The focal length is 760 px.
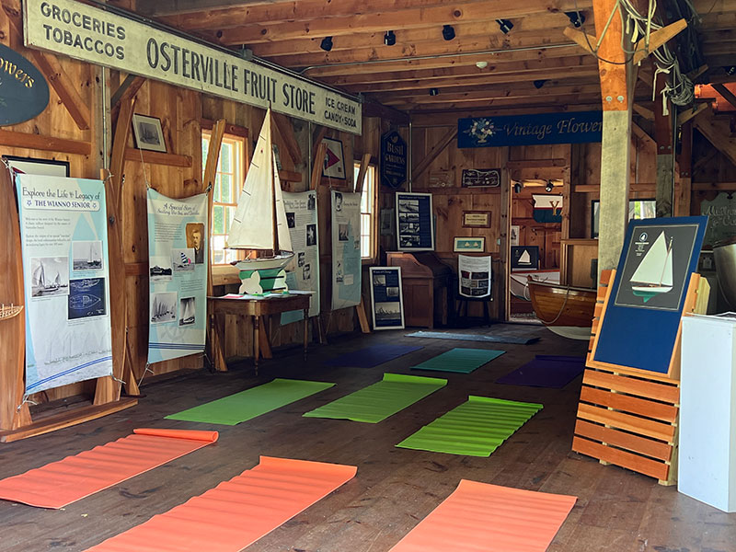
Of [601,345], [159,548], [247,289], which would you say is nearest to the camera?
[159,548]

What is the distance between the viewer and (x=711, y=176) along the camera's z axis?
10.3 metres

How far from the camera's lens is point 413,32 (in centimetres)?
764

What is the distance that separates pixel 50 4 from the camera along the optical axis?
16.5ft

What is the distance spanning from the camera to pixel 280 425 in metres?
5.28

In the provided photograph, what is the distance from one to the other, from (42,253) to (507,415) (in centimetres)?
351

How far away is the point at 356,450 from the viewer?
4680mm

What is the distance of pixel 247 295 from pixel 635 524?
14.6ft

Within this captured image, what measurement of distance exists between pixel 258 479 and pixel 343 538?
3.04 ft

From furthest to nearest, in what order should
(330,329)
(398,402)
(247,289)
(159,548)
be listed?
1. (330,329)
2. (247,289)
3. (398,402)
4. (159,548)

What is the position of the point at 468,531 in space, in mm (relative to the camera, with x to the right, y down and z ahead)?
(451, 1143, 3383)

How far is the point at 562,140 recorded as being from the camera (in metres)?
10.8

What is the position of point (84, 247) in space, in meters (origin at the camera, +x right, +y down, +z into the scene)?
(-2.08, -0.21, 5.53)

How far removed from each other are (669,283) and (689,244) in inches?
9.9

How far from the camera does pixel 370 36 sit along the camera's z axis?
24.9ft

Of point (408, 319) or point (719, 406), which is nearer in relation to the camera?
point (719, 406)

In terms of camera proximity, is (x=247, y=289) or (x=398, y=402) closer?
(x=398, y=402)

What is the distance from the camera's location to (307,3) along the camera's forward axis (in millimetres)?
6469

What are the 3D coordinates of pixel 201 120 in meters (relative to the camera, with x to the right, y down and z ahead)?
(-1.59, -1.49, 7.21)

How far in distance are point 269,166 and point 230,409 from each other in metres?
2.41

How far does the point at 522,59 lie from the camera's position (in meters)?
8.01

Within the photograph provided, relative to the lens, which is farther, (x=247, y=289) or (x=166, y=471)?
(x=247, y=289)

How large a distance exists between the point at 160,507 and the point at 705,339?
2863mm
